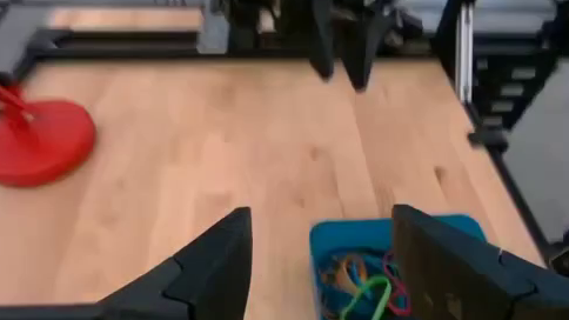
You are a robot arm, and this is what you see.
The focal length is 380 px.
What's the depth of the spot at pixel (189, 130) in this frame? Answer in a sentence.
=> The distance from the camera to the spot at pixel (189, 130) is 56.5 cm.
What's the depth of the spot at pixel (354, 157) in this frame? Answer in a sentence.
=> The distance from the camera to the spot at pixel (354, 157) is 54.8 cm.
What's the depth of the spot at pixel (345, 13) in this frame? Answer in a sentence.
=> The distance from the camera to the spot at pixel (345, 13) is 35.1 cm.
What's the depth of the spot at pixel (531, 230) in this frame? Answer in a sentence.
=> The distance from the camera to the spot at pixel (531, 230) is 48.4 cm.
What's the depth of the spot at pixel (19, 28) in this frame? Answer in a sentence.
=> The distance from the camera to the spot at pixel (19, 28) is 211.6 cm.
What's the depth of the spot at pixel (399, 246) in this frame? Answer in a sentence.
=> The distance from the camera to the spot at pixel (399, 246) is 10.0 cm.
